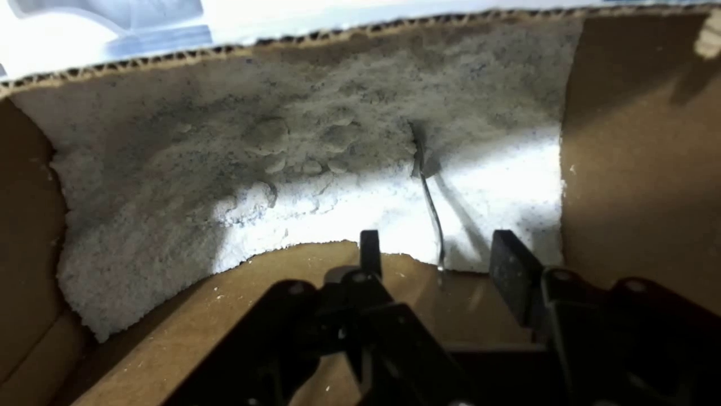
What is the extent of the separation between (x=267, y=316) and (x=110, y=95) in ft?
0.620

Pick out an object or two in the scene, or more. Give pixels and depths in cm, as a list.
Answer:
- thin metal utensil handle (428, 197): 27.8 cm

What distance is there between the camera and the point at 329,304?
0.394 feet

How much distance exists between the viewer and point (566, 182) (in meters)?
0.232

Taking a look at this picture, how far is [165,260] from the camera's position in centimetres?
25.9

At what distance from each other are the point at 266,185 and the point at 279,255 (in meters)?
0.050

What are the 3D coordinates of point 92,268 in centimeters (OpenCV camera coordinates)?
(-14.9, 3.4, 22.7)

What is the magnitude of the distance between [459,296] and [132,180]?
20.5cm

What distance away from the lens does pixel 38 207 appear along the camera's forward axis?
0.689ft

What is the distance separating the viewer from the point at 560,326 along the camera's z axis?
0.095 metres

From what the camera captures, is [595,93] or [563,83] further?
[563,83]

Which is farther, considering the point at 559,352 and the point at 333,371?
the point at 333,371

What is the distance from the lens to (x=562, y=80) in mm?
216

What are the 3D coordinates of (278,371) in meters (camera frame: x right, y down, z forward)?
(-0.020, 0.040, 0.099)

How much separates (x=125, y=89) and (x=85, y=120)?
0.027m

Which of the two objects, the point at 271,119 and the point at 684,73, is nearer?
the point at 684,73

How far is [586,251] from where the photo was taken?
220mm

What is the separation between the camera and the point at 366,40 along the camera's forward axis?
22.8 centimetres
